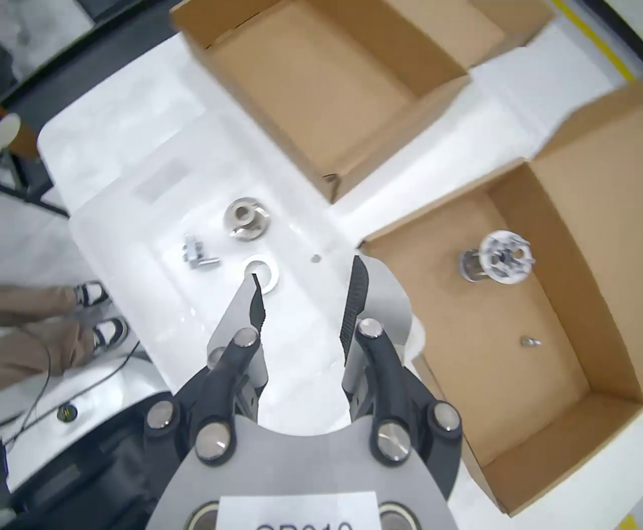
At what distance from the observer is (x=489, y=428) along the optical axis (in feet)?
0.900

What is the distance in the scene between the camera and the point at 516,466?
9.59 inches

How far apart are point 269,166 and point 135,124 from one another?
221 mm

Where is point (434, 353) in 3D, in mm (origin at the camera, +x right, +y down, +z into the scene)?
(145, 116, 289)

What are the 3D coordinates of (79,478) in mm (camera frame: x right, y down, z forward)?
(-551, 518, 498)

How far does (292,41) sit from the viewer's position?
35.2 cm

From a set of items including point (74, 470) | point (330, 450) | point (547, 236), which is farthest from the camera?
point (74, 470)

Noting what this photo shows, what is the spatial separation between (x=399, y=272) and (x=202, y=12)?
17.62 inches

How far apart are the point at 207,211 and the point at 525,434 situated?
0.489 m

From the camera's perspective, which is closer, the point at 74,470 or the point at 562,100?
the point at 562,100

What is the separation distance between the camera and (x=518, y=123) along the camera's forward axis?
0.344 meters

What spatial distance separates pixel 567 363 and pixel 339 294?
31.0cm

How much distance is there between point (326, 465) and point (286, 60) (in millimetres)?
455

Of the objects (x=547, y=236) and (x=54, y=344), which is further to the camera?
(x=54, y=344)

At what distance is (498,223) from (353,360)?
334 millimetres

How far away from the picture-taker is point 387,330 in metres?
0.087

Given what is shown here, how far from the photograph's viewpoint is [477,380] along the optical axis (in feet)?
0.930

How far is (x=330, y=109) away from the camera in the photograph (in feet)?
1.111

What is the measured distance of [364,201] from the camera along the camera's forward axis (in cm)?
32.2

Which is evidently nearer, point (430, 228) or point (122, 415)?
point (430, 228)

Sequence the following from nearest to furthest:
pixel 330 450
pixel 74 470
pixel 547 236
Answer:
pixel 330 450
pixel 547 236
pixel 74 470

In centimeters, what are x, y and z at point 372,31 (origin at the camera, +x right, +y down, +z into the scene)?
(8.4, -32.5, 32.7)

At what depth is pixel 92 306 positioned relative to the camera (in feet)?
2.848
